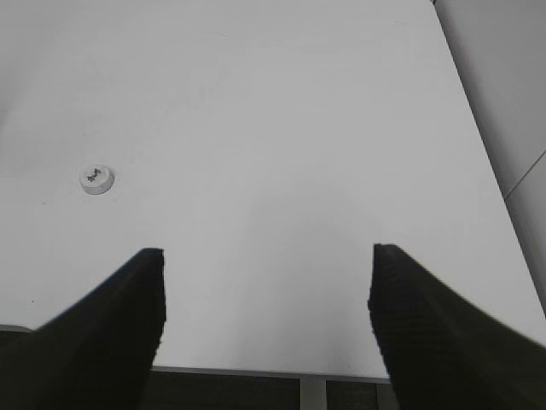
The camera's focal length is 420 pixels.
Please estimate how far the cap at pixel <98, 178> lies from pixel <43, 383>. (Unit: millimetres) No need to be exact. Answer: 387
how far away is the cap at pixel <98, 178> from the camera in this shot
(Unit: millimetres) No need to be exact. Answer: 419
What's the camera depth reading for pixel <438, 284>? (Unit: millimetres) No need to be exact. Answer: 95
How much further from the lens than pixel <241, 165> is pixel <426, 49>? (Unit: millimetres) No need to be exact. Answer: 151
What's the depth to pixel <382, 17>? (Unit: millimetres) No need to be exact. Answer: 650
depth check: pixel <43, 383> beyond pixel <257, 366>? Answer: nope
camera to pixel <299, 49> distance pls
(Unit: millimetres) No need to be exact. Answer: 588
